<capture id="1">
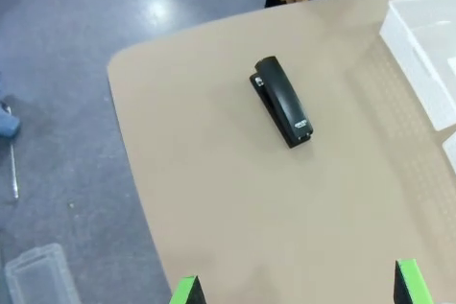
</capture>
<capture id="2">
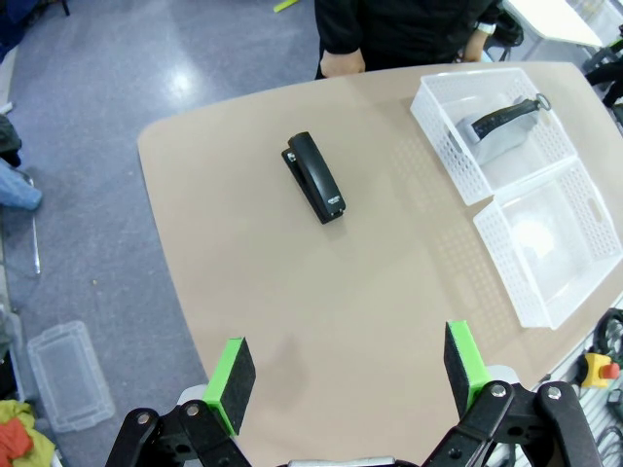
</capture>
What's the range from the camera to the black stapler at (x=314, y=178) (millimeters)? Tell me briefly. Looks like 435 mm.
